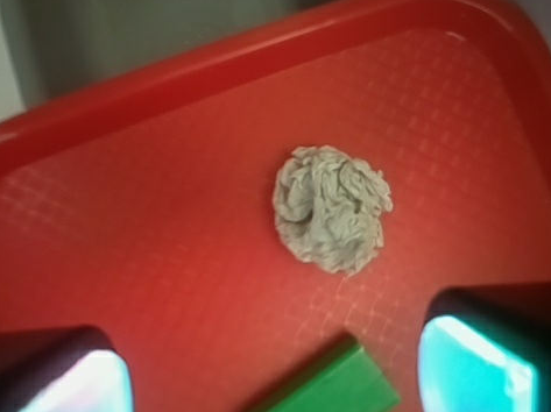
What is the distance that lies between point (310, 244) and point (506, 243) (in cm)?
8.9

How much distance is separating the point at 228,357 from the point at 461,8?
0.18 meters

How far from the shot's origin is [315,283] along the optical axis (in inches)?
6.28

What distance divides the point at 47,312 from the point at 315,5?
0.18 metres

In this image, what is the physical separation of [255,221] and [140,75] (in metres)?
0.08

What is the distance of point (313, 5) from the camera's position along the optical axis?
173mm

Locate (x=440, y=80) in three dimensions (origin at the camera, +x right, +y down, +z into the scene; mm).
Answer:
(73, -55, 166)

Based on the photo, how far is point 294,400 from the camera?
0.470 ft

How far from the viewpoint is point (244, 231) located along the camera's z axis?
0.527ft

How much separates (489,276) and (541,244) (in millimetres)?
28

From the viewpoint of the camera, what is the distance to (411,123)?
0.541 ft

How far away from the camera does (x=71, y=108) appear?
151 mm

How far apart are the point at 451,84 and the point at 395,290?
94 millimetres

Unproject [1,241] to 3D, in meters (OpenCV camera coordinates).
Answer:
(-0.118, 0.016, 0.160)

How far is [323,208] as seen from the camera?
0.434ft

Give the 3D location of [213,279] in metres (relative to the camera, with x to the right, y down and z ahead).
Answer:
(-0.025, 0.031, 0.159)

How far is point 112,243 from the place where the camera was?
160 mm

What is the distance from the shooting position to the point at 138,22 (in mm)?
173
